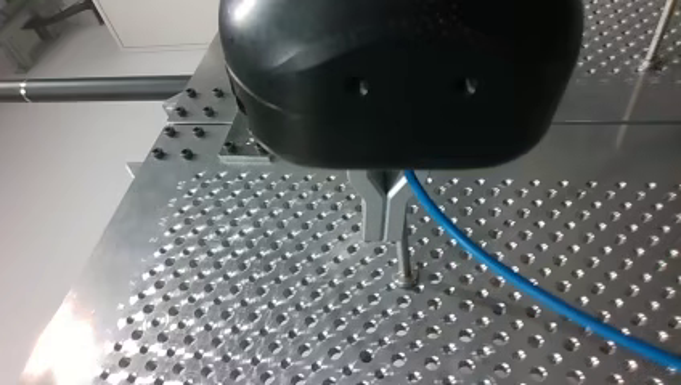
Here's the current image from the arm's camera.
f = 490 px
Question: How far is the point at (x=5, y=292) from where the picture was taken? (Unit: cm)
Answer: 130.7

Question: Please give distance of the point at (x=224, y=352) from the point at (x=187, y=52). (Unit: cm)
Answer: 181.5

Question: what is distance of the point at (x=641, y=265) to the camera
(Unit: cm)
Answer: 31.6

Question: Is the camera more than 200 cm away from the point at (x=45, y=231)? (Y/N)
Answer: N

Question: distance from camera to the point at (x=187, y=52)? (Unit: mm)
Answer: 1906

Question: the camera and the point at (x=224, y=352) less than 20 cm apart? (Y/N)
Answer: N

